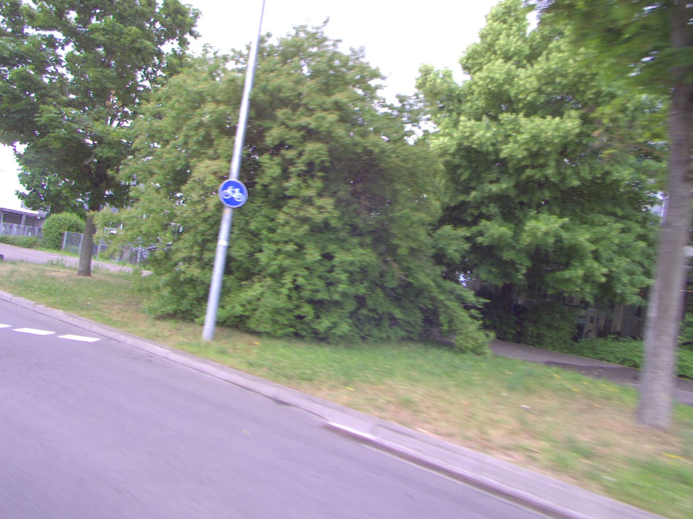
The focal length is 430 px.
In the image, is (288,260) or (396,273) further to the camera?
(396,273)

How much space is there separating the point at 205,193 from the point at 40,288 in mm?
4826

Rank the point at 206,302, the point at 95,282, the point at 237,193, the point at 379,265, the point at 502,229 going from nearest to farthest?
1. the point at 237,193
2. the point at 206,302
3. the point at 379,265
4. the point at 502,229
5. the point at 95,282

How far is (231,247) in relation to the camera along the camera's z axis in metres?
7.46

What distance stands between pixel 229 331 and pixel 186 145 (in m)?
3.49

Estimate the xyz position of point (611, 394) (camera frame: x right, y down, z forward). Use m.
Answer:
(4.28, 2.10, 6.74)

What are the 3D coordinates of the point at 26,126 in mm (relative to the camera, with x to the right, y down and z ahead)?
(-8246, -3297, 11328)

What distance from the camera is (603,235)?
11027 millimetres

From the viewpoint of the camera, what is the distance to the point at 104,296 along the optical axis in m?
9.50

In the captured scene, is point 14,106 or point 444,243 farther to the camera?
point 14,106

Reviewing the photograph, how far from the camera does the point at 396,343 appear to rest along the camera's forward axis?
9.14 m

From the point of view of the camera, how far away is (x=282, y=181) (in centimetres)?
785

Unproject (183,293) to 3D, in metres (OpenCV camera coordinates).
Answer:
(-2.99, 0.60, 7.93)

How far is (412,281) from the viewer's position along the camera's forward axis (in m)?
8.50

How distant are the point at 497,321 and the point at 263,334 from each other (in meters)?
9.30

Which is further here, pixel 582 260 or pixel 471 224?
pixel 471 224

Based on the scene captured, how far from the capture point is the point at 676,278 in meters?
4.95

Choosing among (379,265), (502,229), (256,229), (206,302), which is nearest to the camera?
(256,229)

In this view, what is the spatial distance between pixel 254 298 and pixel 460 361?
396cm

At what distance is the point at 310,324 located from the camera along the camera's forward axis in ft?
25.3

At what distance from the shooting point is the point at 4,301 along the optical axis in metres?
8.56

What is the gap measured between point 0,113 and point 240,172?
7.01 meters

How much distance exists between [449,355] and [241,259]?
4425mm
